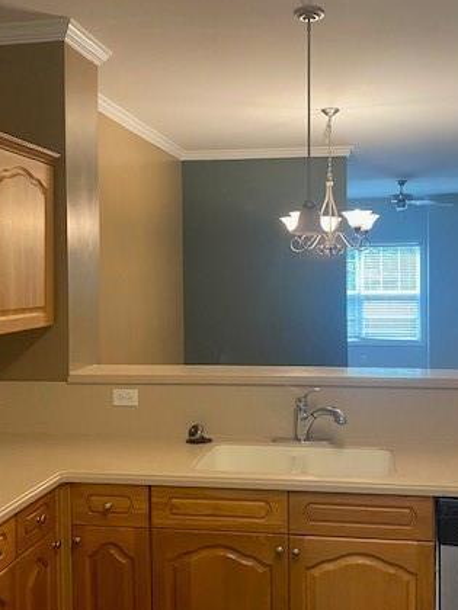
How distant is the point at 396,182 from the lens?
25.6ft

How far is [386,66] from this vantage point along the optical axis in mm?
3477

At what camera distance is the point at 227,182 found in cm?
585

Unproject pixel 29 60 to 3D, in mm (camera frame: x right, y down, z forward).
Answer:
(-853, -1053, 3037)

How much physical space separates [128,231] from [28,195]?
1.85 metres

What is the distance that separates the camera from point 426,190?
8.85m

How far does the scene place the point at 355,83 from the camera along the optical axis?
12.5 ft

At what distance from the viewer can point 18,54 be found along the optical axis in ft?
10.0

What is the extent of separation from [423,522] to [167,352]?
3.41 metres

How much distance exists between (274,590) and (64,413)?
4.10 ft

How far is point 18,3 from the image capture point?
8.98 ft

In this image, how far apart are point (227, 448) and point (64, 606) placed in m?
0.82

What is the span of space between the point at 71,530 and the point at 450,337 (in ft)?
24.6

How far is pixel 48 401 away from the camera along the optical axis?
10.2 feet

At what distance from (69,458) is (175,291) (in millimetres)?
3121

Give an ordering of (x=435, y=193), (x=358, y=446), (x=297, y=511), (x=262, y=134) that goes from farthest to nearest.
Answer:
(x=435, y=193), (x=262, y=134), (x=358, y=446), (x=297, y=511)

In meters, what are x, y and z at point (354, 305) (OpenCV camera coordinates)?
(1.77, 0.01, 9.82)

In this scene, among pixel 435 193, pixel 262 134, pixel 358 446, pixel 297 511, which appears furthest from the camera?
pixel 435 193

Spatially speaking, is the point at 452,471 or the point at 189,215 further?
the point at 189,215

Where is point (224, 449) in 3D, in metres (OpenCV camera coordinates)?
(-0.02, 0.58, 2.84)

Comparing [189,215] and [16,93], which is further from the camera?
[189,215]

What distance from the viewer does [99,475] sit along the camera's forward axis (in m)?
2.44

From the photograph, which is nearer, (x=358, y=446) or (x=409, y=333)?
(x=358, y=446)
